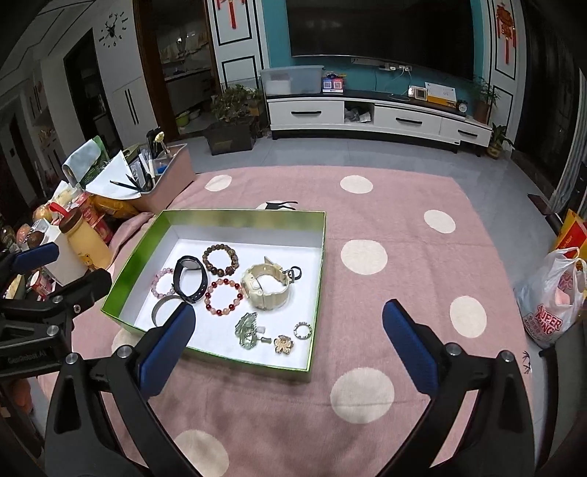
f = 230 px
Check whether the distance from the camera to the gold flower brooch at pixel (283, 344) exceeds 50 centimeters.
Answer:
no
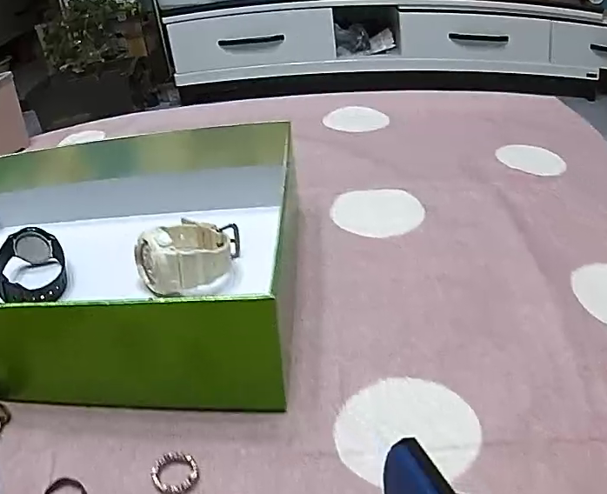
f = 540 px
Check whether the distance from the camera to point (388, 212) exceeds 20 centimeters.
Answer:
yes
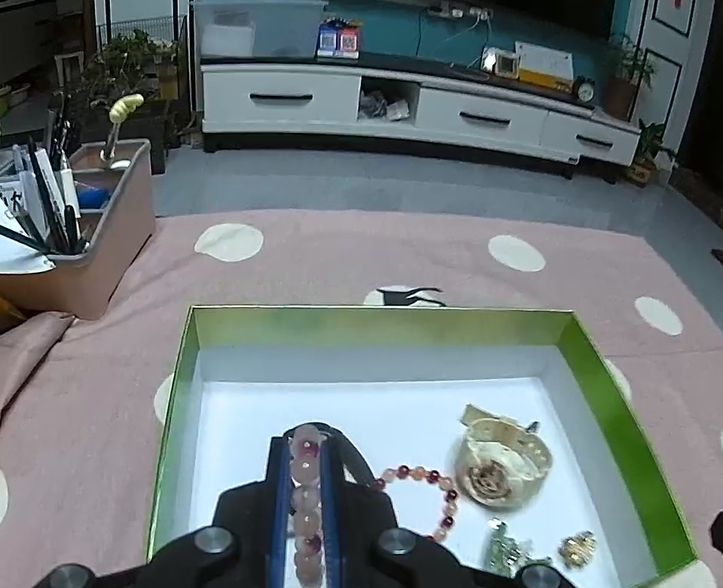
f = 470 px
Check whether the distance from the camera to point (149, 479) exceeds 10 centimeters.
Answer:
yes
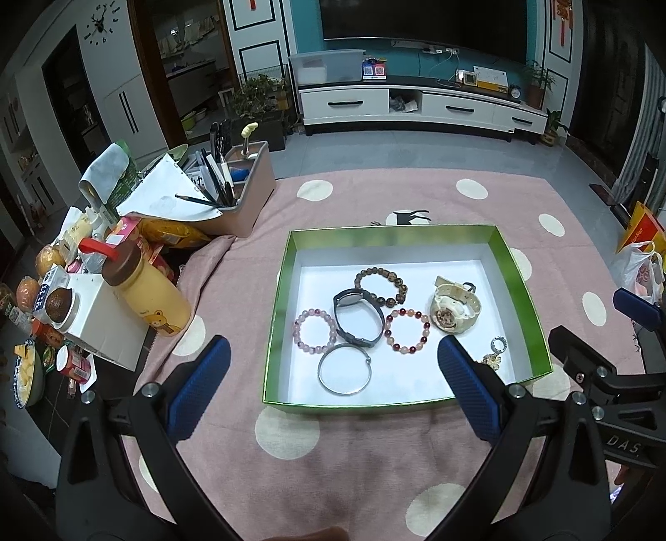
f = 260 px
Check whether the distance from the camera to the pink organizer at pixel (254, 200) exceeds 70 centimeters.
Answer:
no
